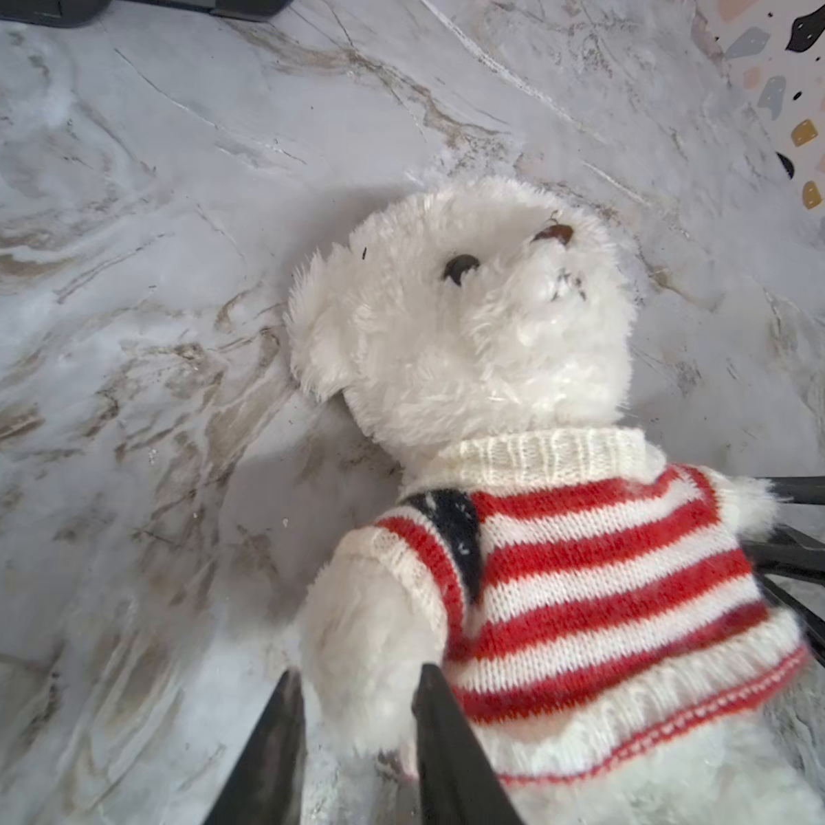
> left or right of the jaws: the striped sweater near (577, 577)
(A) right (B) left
A
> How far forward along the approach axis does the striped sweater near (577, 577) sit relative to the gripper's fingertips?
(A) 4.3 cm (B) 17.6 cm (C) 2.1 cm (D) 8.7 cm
A
